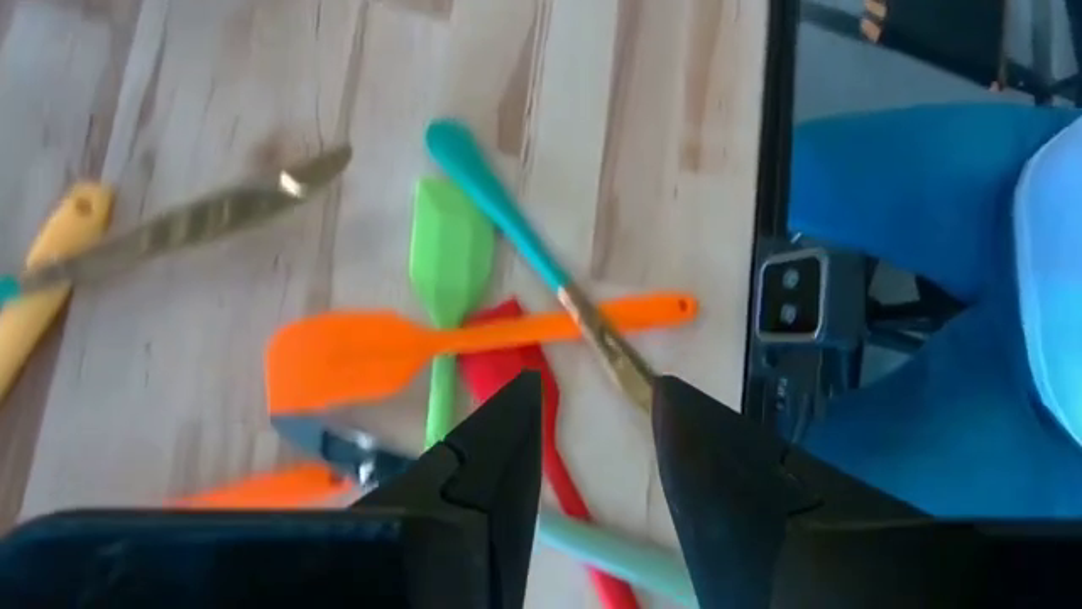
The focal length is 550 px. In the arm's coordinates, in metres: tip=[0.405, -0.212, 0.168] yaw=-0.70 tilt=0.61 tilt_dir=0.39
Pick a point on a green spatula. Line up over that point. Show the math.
Green spatula: pixel (452, 246)
Where the gripper would land: (465, 410)
Offset right in the picture ~ -0.010 m
Offset up in the picture ~ 0.077 m
Picture right, in the arm's axes = (cos(yaw), sin(yaw)) = (cos(-0.70), sin(-0.70)) = (0.765, -0.644)
Picture up, in the arm's axes = (-sin(yaw), cos(yaw)) = (0.644, 0.765)
Move = offset right * picture right + offset up * picture up = -0.010 * (0.765, -0.644) + 0.077 * (0.644, 0.765) = (0.042, 0.065) m
New position = tip + move = (0.405, -0.212) + (0.042, 0.065) = (0.447, -0.147) m
Distance to move = sqrt(0.042**2 + 0.065**2) = 0.077 m
Lined up before moving (within 0.02 m)? 0.077 >= 0.02, so no
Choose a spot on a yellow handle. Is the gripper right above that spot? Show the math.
Yellow handle: pixel (73, 229)
Where the gripper would land: (465, 410)
Offset right in the picture ~ -0.161 m
Offset up in the picture ~ 0.072 m
Picture right, in the arm's axes = (cos(yaw), sin(yaw)) = (cos(-0.70), sin(-0.70)) = (0.765, -0.644)
Picture up, in the arm's axes = (-sin(yaw), cos(yaw)) = (0.644, 0.765)
Move = offset right * picture right + offset up * picture up = -0.161 * (0.765, -0.644) + 0.072 * (0.644, 0.765) = (-0.077, 0.159) m
New position = tip + move = (0.405, -0.212) + (-0.077, 0.159) = (0.328, -0.053) m
Distance to move = sqrt((-0.077)**2 + 0.159**2) = 0.177 m
Lined up (within 0.02 m)? 0.177 >= 0.02, so no
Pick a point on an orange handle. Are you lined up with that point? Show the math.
Orange handle: pixel (301, 488)
Where the gripper would land: (465, 410)
Offset right in the picture ~ -0.069 m
Offset up in the picture ~ -0.032 m
Picture right, in the arm's axes = (cos(yaw), sin(yaw)) = (cos(-0.70), sin(-0.70)) = (0.765, -0.644)
Picture up, in the arm's axes = (-sin(yaw), cos(yaw)) = (0.644, 0.765)
Move = offset right * picture right + offset up * picture up = -0.069 * (0.765, -0.644) + (-0.032) * (0.644, 0.765) = (-0.073, 0.020) m
New position = tip + move = (0.405, -0.212) + (-0.073, 0.020) = (0.332, -0.192) m
Distance to move = sqrt((-0.073)**2 + 0.020**2) = 0.076 m
Lined up (within 0.02 m)? 0.076 >= 0.02, so no
